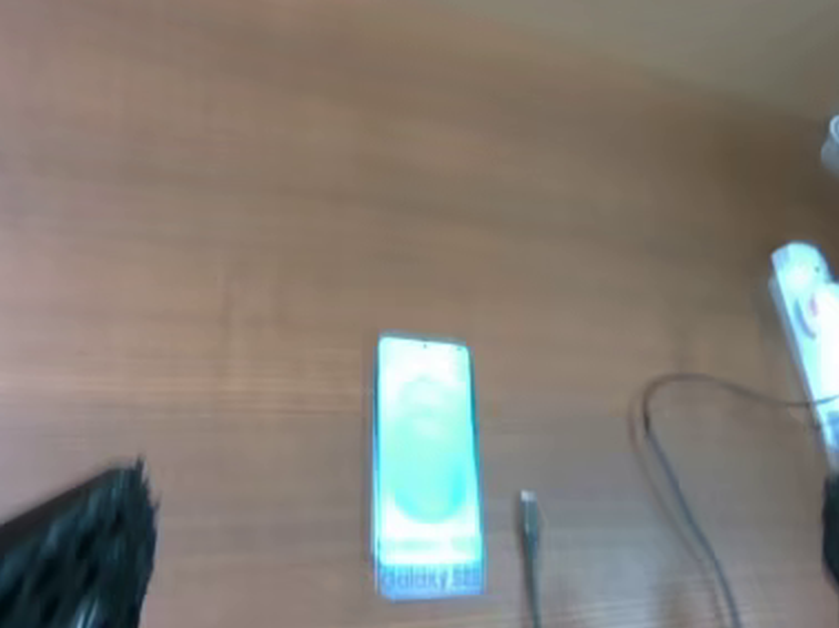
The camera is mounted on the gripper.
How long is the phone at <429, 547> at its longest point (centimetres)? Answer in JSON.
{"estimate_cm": 16.4}

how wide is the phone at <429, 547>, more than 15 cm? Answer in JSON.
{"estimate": false}

